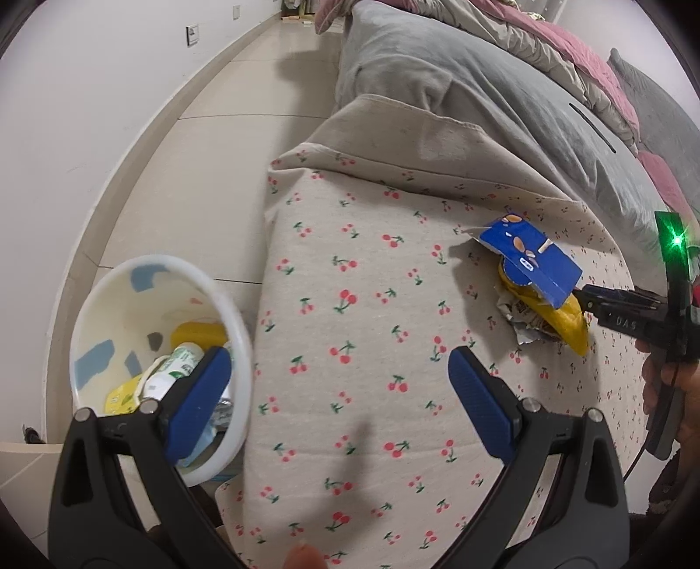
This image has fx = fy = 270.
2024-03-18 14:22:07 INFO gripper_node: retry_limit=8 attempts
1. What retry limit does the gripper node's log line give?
The log line gives a retry limit of 8 attempts.
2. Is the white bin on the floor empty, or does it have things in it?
The white bin has some items of rubbish in it.
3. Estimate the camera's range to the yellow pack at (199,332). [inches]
10.5 inches from the camera.
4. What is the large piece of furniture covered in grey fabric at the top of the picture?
A bed
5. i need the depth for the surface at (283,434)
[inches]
Estimated at 5.6 inches.
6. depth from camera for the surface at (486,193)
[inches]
Close to 8.7 inches.
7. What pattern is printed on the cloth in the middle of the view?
The cloth is printed with small red cherries with green leaves.
